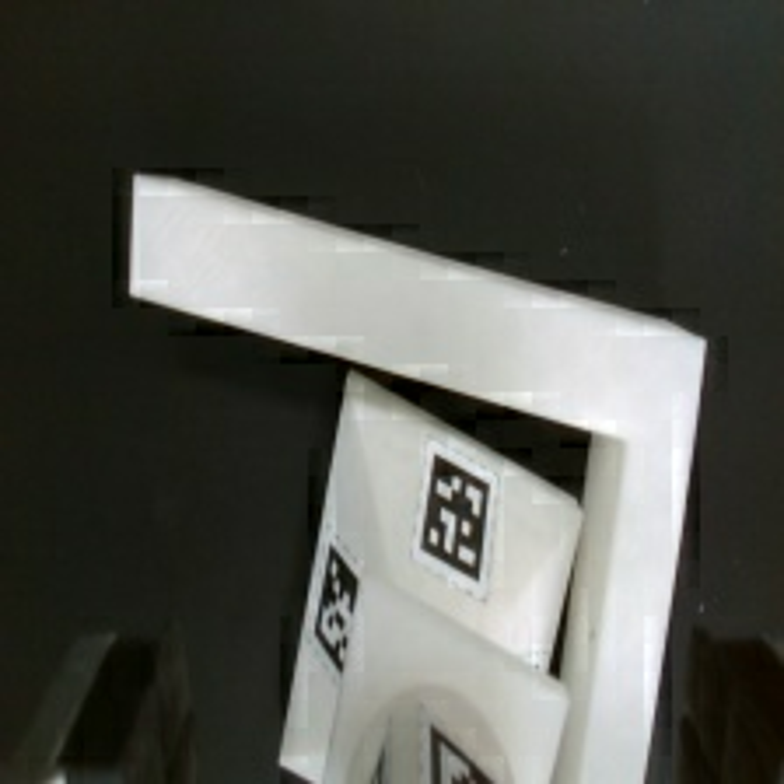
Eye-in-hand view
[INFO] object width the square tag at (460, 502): 2.3 centimeters
